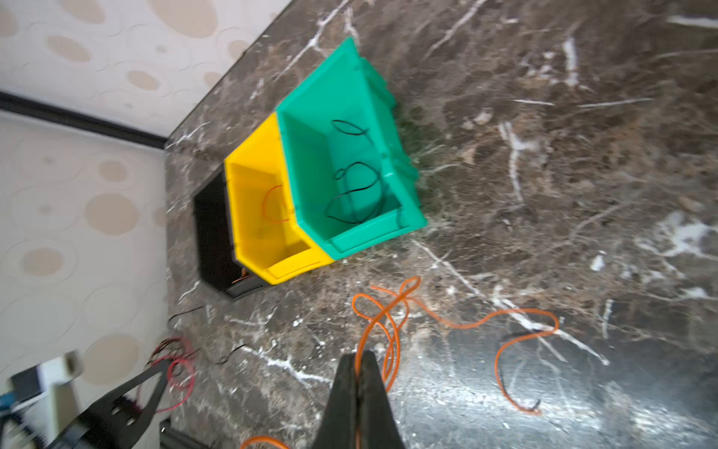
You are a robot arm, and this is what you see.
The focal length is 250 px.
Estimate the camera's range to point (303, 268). 32.3 centimeters
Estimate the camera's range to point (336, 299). 33.4 centimeters
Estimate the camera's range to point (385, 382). 28.4 centimeters
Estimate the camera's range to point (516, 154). 22.4 centimeters
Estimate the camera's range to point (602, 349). 18.6 centimeters
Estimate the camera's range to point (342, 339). 32.4 centimeters
